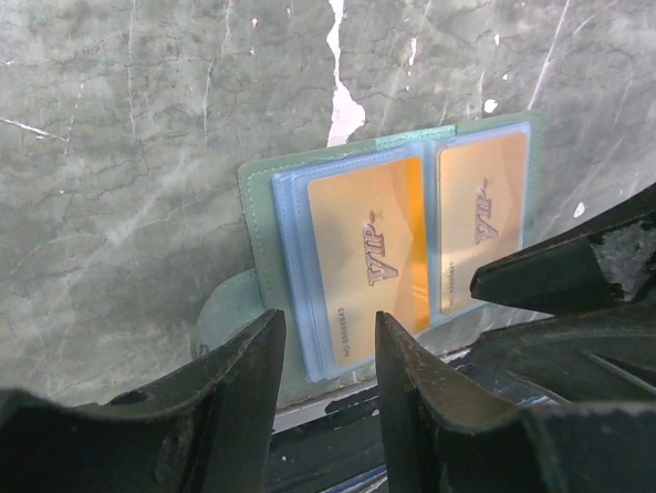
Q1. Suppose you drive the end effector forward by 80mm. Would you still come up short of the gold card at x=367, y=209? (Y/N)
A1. N

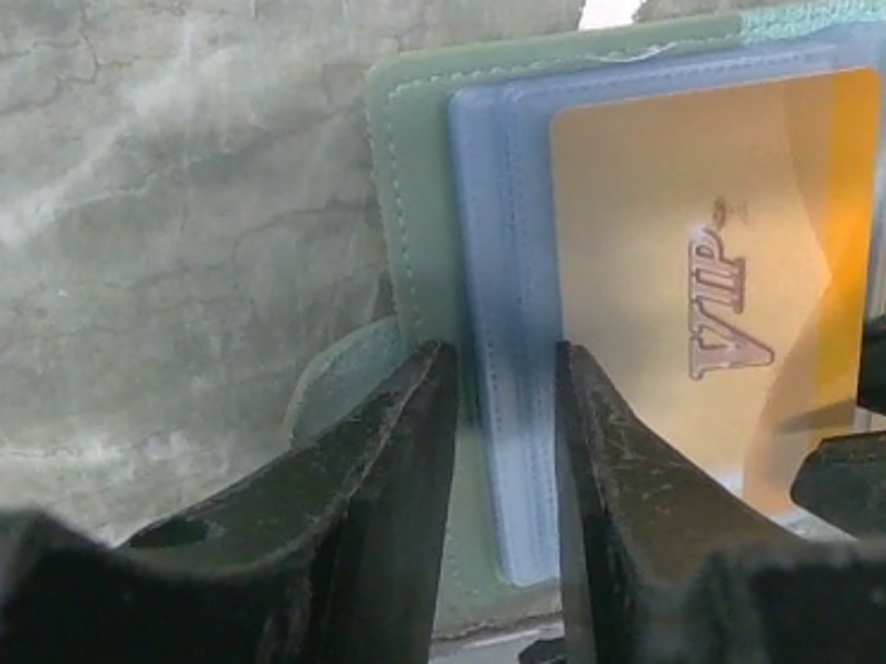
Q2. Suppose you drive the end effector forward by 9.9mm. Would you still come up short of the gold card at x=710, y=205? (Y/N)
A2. Y

